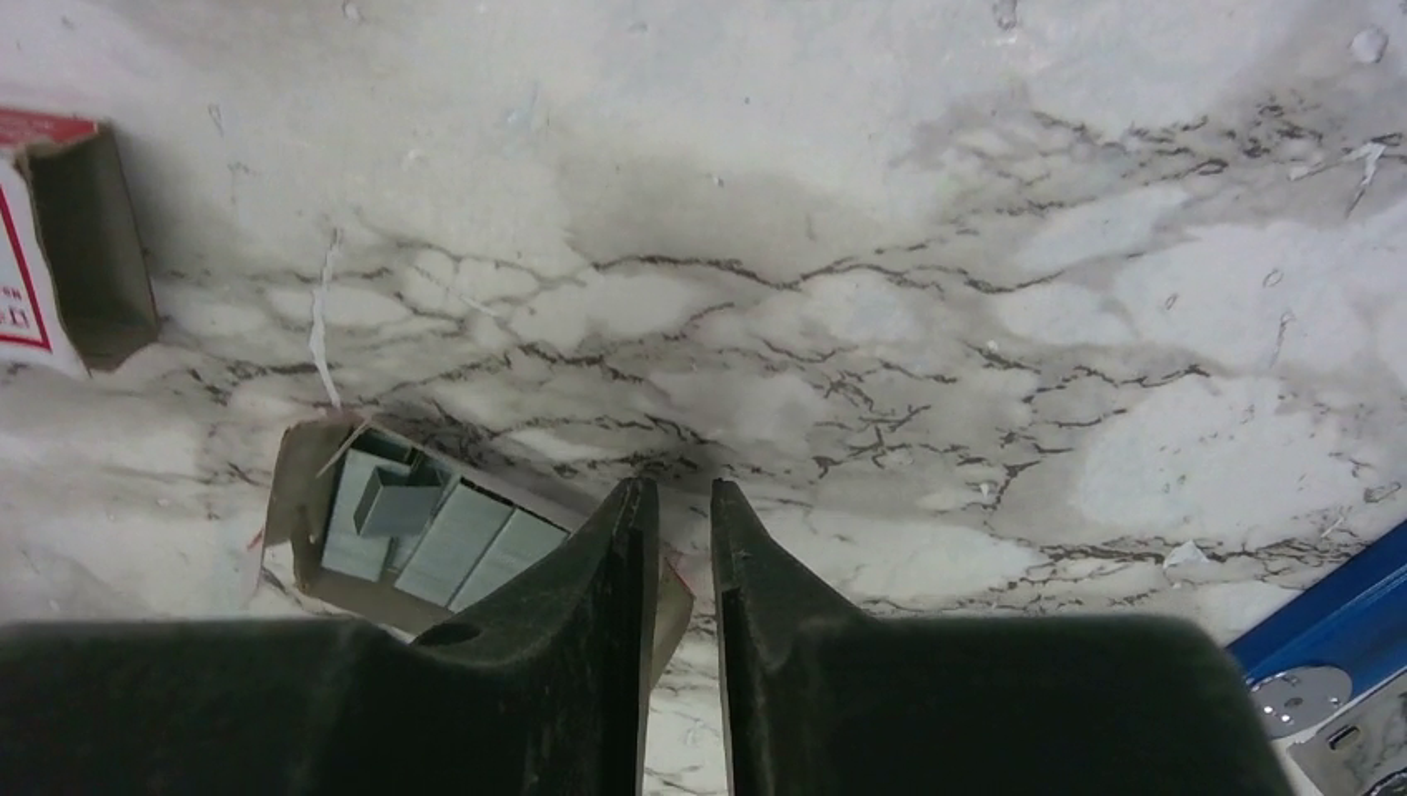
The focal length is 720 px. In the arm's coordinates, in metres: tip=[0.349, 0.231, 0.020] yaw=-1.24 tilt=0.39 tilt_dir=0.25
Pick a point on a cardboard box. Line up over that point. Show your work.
Cardboard box: pixel (75, 286)
Going straight down, the gripper lands at: (682, 479)
Error right in the image ≈ -0.094 m
Error up in the image ≈ 0.051 m
Image right, in the arm's axes = (cos(yaw), sin(yaw)) = (cos(-1.24), sin(-1.24)) = (0.325, -0.946)
Image up, in the arm's axes = (-sin(yaw), cos(yaw)) = (0.946, 0.325)
Move = error right · image right + error up · image up = -0.094 · (0.325, -0.946) + 0.051 · (0.946, 0.325) = (0.018, 0.105) m
Target = tip + move = (0.349, 0.231) + (0.018, 0.105) = (0.367, 0.336) m
Length of the move = √(0.018² + 0.105²) = 0.107 m
Lined up already (within 0.02 m)? 0.107 ≥ 0.02, so no
